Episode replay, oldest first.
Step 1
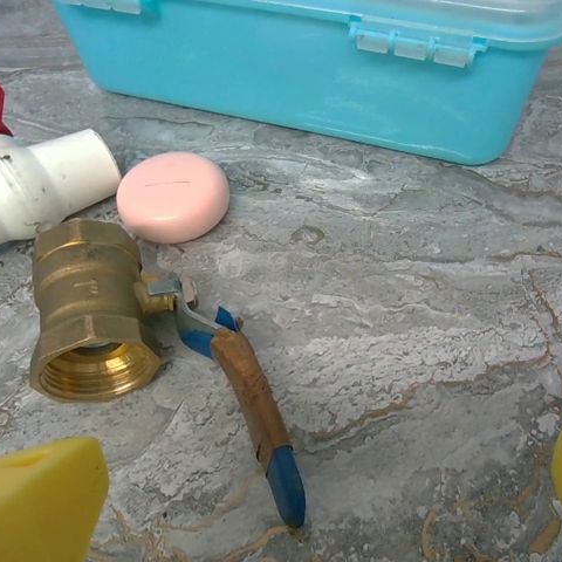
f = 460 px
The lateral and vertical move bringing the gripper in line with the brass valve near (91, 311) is 7.6 centimetres to the left and 0.1 centimetres up.
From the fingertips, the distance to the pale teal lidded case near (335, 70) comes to 17.9 centimetres.
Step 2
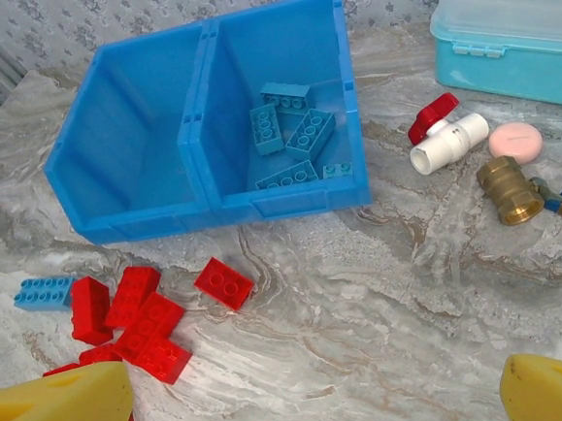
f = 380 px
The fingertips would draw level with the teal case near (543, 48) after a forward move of 33.1 centimetres.
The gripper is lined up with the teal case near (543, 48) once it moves 22.3 centimetres to the right and 7.9 centimetres up.
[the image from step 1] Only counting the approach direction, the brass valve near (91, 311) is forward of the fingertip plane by 5.8 centimetres.
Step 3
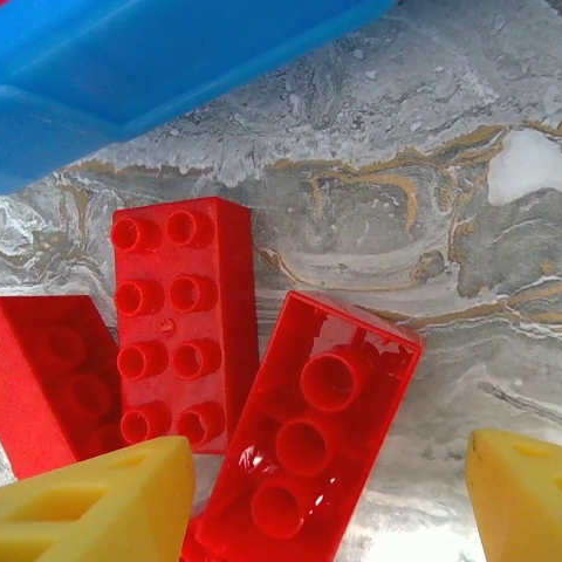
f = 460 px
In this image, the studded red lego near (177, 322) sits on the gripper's left.
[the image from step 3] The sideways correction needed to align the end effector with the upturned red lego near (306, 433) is 0.5 centimetres to the left.
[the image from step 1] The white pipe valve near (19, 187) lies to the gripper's left.
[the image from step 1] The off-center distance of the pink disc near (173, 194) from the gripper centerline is 6.5 centimetres to the left.
